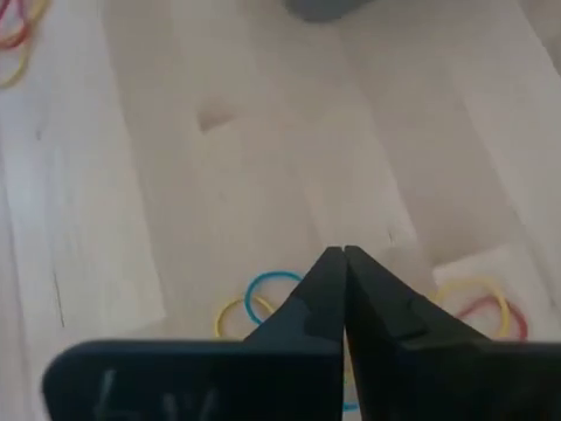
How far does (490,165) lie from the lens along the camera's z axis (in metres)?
0.18

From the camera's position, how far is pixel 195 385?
0.115ft

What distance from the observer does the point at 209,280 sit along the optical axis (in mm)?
209

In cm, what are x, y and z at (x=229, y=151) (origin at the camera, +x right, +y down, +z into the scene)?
(-2.9, -3.4, 22.0)

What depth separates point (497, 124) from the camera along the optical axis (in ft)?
0.60

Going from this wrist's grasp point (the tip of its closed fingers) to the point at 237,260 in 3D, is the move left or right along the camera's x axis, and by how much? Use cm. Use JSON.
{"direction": "left", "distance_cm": 4.0}

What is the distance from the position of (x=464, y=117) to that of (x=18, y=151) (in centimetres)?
27.9

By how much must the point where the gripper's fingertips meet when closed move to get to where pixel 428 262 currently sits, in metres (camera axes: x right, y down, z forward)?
(0.055, 0.007, 0.071)

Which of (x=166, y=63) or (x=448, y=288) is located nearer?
(x=448, y=288)

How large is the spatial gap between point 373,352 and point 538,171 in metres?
0.15

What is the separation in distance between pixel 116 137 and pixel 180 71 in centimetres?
5.7

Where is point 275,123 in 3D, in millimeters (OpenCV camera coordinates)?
(-3, -49, 215)

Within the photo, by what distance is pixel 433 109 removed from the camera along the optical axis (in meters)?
0.19

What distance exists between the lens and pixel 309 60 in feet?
0.71

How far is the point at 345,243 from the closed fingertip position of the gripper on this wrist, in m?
0.09

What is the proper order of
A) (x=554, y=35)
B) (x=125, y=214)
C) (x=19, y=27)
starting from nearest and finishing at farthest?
(x=554, y=35)
(x=125, y=214)
(x=19, y=27)

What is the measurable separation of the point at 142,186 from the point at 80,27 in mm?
131

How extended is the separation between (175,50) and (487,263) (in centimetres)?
21.8

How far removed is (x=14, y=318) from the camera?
238mm

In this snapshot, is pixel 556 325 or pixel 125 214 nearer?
pixel 556 325

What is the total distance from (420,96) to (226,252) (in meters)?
0.13

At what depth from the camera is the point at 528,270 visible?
0.550 ft

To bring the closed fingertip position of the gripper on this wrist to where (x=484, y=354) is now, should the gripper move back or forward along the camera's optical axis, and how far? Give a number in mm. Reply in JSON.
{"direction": "back", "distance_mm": 72}

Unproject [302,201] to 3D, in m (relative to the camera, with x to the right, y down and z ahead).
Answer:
(0.012, -0.005, 0.203)

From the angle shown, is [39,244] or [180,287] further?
[39,244]

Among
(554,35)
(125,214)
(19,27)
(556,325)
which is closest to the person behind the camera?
(556,325)

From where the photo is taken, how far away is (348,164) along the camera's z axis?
0.20 meters
